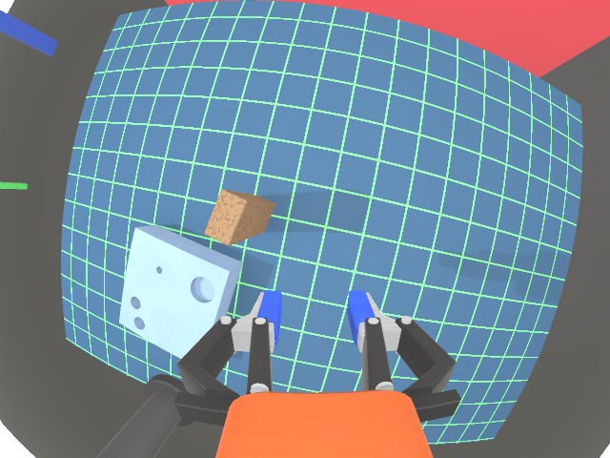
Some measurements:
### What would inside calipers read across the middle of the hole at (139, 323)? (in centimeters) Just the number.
1.7

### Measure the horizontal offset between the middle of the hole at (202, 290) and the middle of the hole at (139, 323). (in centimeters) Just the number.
10.5

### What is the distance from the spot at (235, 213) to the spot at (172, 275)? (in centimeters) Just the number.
13.7

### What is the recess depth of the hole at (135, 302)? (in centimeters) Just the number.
1.5

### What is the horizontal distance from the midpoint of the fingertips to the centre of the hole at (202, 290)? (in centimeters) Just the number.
12.3

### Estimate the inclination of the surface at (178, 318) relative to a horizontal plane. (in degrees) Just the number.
0

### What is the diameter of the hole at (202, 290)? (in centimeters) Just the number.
2.8

